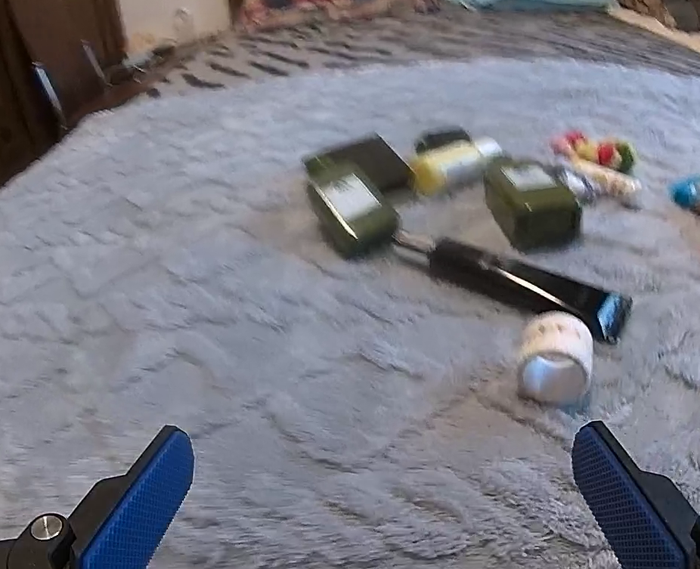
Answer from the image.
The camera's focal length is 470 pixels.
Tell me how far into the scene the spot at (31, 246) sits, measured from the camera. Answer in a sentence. The camera sees the spot at (31, 246) at a depth of 38.2 cm.
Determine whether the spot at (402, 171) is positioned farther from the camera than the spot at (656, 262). Yes
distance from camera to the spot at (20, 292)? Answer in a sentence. The distance from the camera to the spot at (20, 292) is 32.1 cm.
